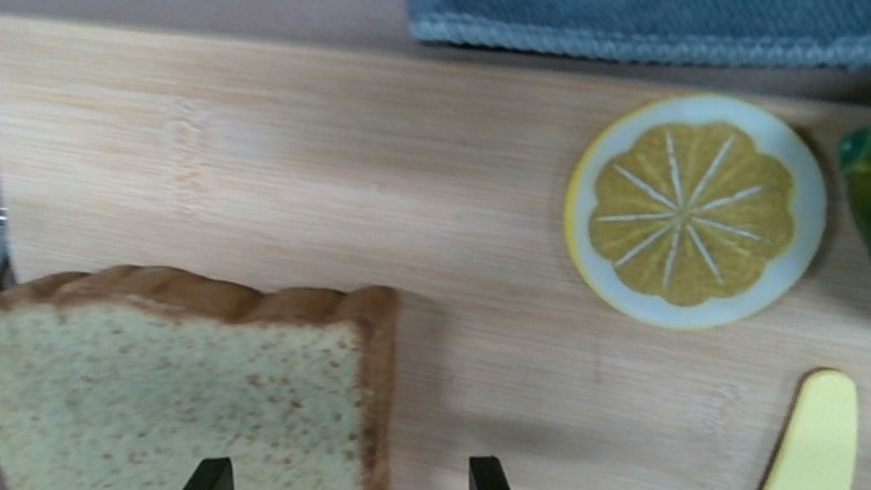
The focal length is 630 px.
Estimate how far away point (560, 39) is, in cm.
15.1
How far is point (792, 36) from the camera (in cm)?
14.2
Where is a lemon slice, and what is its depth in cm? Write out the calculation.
Pixel: (695, 211)
Opposite edges: (695, 95), (695, 326)
Size in pixels = 326 - 95 = 231 px
Actual size ~ 5.8 cm
Distance from the camera = focal length * actual size / size in pixels = 630 * 5.8 / 231 = 15.8 cm
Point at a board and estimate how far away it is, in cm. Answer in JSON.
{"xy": [254, 163], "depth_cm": 17.7}
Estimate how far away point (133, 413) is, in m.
0.199
